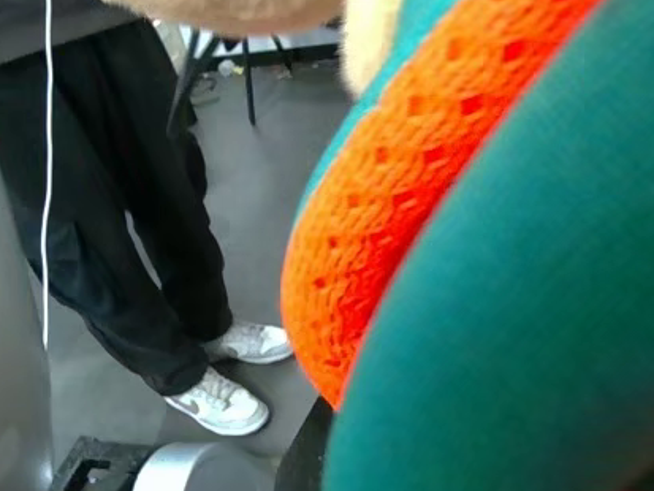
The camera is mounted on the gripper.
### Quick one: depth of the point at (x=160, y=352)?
Around 1003 millimetres

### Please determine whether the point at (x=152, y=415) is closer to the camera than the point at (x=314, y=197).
Nope

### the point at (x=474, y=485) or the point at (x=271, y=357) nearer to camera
The point at (x=474, y=485)

